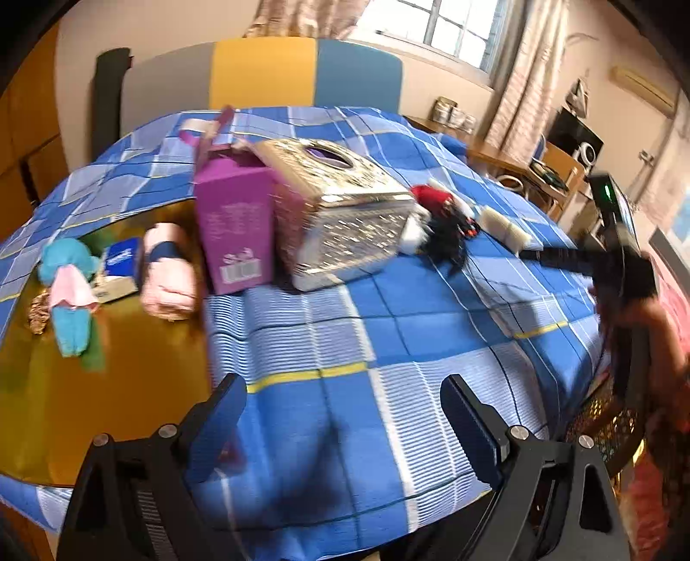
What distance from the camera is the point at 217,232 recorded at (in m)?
0.189

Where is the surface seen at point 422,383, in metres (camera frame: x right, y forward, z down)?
(0.067, 0.207, 0.069)

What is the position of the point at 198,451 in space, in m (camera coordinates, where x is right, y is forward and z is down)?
(-0.045, 0.064, 0.047)

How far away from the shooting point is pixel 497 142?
128.5 centimetres

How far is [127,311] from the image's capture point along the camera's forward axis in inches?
8.12

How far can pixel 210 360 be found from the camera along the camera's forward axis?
189 millimetres

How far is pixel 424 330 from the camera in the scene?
248 millimetres

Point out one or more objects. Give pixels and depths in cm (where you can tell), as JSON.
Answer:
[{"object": "padded headboard", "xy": [268, 73]}, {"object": "pink roll", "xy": [169, 269], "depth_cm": 19.2}, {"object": "glittery tissue box", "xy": [341, 212], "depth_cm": 20.2}, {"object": "purple carton", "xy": [234, 225], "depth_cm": 19.3}, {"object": "gold tray", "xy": [64, 401]}, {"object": "blue tissue pack", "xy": [120, 267], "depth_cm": 20.1}]

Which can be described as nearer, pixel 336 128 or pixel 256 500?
pixel 256 500

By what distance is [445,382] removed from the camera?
0.105 m

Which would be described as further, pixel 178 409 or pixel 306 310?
pixel 306 310

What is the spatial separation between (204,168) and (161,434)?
0.577ft

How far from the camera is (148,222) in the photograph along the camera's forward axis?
0.248m

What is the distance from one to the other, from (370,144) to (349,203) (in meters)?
0.529

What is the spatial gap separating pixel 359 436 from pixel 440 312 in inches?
6.27

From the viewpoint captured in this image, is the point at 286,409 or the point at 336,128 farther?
the point at 336,128

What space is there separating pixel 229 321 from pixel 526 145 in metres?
1.941

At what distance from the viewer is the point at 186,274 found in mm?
198
